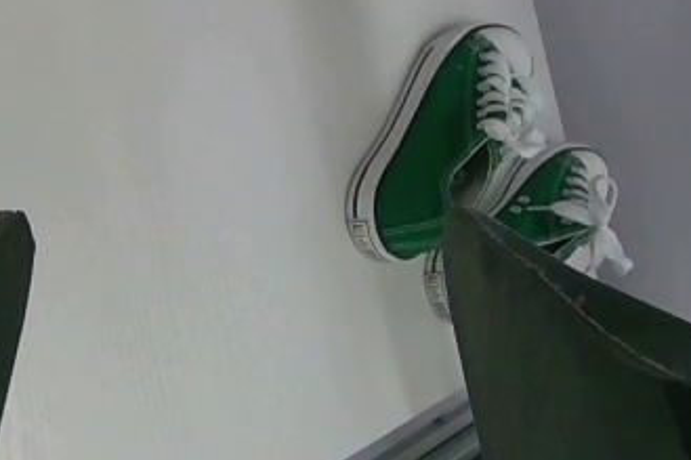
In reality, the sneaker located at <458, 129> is 4 inches wide.
